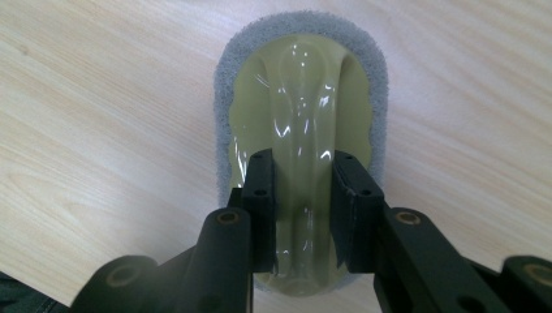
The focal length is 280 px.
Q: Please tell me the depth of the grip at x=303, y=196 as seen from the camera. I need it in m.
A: Estimated at 0.094 m.
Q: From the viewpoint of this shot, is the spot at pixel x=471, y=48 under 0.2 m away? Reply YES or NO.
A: YES
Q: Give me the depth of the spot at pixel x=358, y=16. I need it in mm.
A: Roughly 156 mm.
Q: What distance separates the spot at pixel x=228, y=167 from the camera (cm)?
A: It's roughly 13.6 cm from the lens.
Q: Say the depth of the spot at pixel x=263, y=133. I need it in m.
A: The depth is 0.116 m.
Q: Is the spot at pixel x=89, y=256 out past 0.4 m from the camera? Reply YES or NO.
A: NO
